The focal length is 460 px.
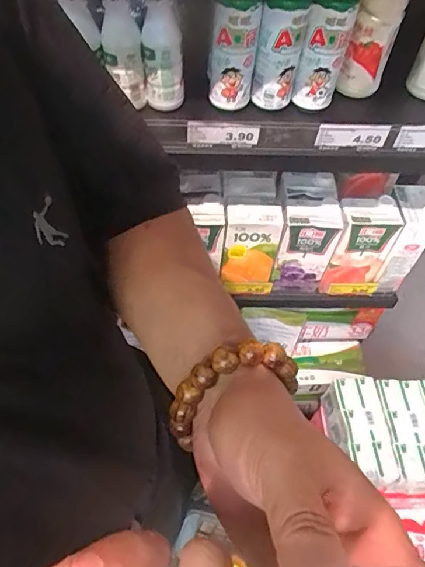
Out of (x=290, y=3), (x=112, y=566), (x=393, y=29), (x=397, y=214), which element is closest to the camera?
(x=112, y=566)

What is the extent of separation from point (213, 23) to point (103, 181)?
34.5 centimetres

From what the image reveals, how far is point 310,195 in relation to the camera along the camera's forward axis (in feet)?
2.530

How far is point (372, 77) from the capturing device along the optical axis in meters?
0.629

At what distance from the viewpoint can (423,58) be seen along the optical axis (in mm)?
650

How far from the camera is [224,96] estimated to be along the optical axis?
2.007 ft

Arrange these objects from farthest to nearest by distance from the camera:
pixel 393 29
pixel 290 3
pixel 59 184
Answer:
pixel 393 29 > pixel 290 3 > pixel 59 184

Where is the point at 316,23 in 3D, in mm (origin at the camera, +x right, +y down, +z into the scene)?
(123, -306, 537)

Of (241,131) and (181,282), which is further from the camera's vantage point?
(241,131)

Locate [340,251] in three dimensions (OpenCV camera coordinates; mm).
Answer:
(217, -54, 792)

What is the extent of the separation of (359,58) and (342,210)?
0.231 m

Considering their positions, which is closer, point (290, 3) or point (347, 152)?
point (290, 3)

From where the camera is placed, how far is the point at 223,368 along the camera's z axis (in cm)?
24.9

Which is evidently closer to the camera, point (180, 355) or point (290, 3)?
point (180, 355)

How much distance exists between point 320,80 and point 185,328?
17.98 inches

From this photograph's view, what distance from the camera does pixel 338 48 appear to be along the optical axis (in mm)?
568

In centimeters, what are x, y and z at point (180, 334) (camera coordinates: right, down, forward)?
(-2.0, 3.1, 28.5)

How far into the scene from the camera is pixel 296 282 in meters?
0.861

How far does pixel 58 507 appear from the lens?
0.279 metres

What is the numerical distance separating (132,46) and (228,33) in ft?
0.384

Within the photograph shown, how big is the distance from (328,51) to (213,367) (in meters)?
0.477

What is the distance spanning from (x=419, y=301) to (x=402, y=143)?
583 millimetres

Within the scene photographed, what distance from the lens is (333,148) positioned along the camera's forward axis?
60.7 cm
